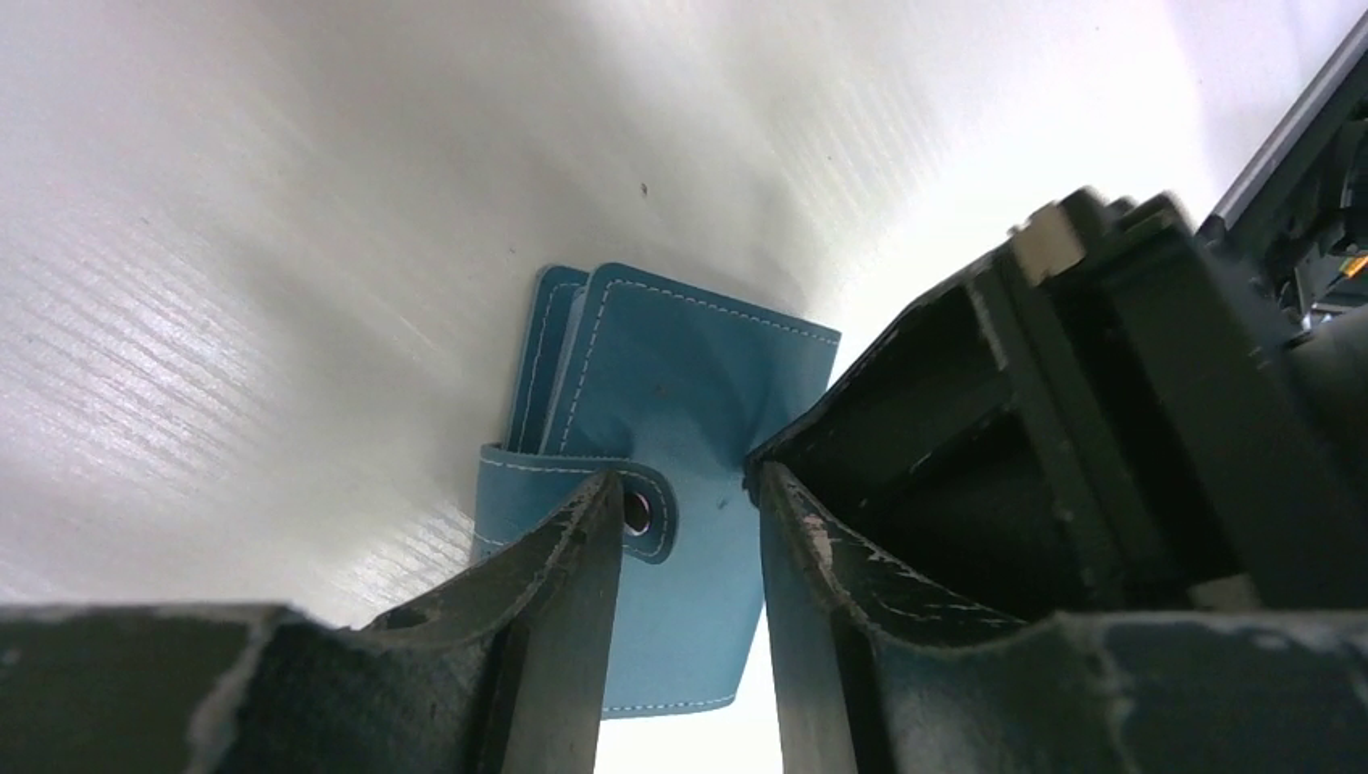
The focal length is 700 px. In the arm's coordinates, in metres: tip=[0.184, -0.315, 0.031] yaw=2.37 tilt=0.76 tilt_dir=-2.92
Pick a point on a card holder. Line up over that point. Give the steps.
Card holder: at (671, 371)
Spot straight below the gripper: (666, 461)
Gap right in the picture ≈ 0.001 m
Gap up in the picture ≈ 0.020 m
Picture right, in the arm's axes = (cos(yaw), sin(yaw)) = (cos(2.37), sin(2.37)) = (-0.717, 0.697)
Picture up, in the arm's axes = (-sin(yaw), cos(yaw)) = (-0.697, -0.717)
Move = gap right × picture right + gap up × picture up = 0.001 × (-0.717, 0.697) + 0.020 × (-0.697, -0.717) = (-0.015, -0.014) m
New position = tip + move = (0.184, -0.315) + (-0.015, -0.014) = (0.169, -0.329) m
Length of the move = √((-0.015)² + (-0.014)²) = 0.021 m
Already lined up (within 0.02 m)? 0.021 ≥ 0.02, so no
